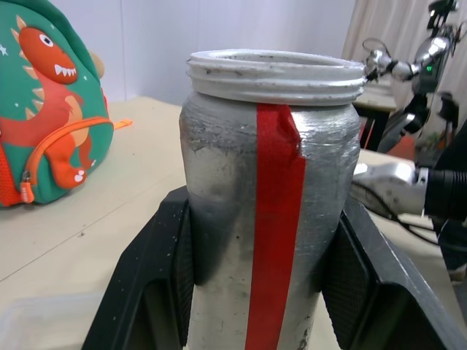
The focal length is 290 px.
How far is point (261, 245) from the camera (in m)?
0.066
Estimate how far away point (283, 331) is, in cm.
8.0
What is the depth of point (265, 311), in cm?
7.6
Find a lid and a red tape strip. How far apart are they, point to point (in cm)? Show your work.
Lid: at (252, 76), depth ≈ 5.7 cm
Red tape strip: at (281, 165), depth ≈ 5.9 cm
Offset across the image ≈ 1.9 cm
Depth offset = 5.9 − 5.7 = 0.2 cm
Straight-line distance = √(offset across the image² + depth offset²) = √(1.9² + 0.2²) = 1.9 cm
